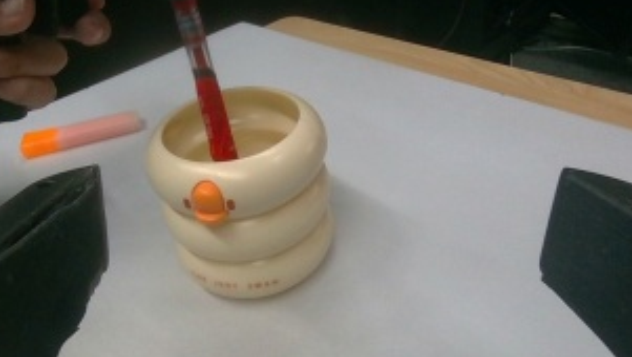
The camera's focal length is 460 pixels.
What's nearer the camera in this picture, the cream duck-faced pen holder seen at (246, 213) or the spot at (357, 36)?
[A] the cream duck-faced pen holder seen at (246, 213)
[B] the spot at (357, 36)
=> A
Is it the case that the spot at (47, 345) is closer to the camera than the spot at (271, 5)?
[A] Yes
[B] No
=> A
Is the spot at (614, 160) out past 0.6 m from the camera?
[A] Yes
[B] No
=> B
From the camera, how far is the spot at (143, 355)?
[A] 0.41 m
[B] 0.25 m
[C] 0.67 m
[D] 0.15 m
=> B
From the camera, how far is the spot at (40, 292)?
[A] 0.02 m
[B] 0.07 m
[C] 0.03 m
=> B
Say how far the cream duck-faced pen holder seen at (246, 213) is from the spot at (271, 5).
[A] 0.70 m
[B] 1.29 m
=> B
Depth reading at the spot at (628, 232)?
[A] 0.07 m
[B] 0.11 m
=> A
